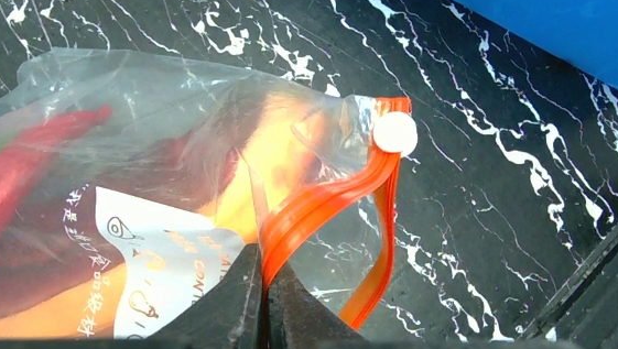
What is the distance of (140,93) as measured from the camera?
0.32m

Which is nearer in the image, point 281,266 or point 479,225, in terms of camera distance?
point 281,266

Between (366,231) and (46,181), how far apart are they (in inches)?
8.69

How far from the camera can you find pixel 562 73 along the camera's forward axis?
462 millimetres

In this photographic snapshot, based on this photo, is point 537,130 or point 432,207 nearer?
point 432,207

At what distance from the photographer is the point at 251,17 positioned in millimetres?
371

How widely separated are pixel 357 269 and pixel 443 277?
0.07m

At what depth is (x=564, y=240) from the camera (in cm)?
41.7

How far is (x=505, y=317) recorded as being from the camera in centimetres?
38.0

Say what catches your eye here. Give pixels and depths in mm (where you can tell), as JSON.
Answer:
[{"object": "red-orange zipper strip", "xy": [331, 202], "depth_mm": 140}, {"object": "orange-brown slice", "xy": [280, 157]}, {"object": "bag", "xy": [144, 109], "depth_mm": 313}]

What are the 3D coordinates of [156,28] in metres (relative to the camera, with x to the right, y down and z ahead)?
(-0.111, -0.106, 0.344)

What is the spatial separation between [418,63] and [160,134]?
0.22 meters

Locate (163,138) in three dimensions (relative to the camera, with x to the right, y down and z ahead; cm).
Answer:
(-9.6, -2.4, 30.9)

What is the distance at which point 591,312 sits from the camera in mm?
410

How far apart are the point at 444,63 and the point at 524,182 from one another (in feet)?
0.40

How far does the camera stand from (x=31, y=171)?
0.911 feet

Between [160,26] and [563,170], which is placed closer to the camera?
[160,26]

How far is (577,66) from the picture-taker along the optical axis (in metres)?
0.46
